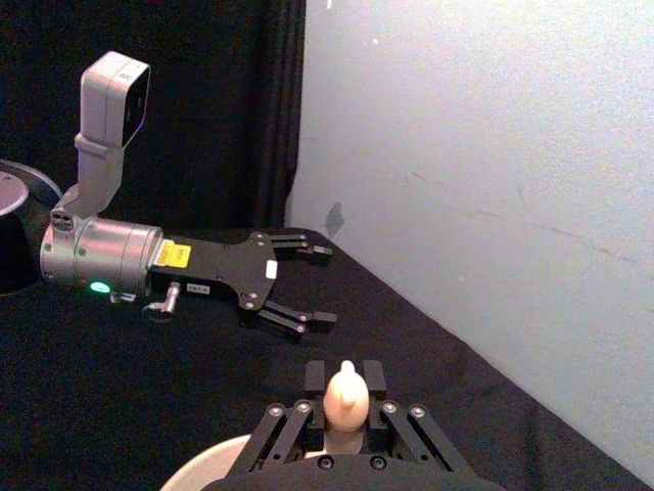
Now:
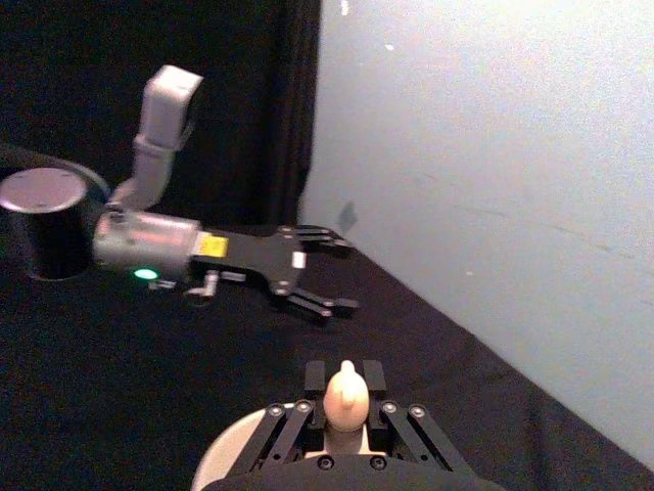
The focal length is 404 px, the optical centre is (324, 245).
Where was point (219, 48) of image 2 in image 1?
[200, 44]
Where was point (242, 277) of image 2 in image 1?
[207, 290]
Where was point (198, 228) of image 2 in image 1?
[159, 235]
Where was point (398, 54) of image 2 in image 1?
[385, 49]
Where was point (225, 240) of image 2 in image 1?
[188, 249]
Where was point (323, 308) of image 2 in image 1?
[297, 323]
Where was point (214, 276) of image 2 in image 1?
[175, 289]
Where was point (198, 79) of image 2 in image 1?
[145, 67]
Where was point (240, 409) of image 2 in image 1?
[212, 435]
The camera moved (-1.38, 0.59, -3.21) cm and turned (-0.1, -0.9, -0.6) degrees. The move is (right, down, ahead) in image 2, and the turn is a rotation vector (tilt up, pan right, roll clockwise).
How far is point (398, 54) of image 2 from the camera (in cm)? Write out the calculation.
In image 1: (385, 49)
Lens distortion: small
Corrected for the turn = (385, 49) rotated by (0.1, 0.9, 0.6) degrees = (394, 48)
Parallax in y = 48 - 54 = -6 px, too small to triangulate
Depth by eye ≈ 67.0 cm
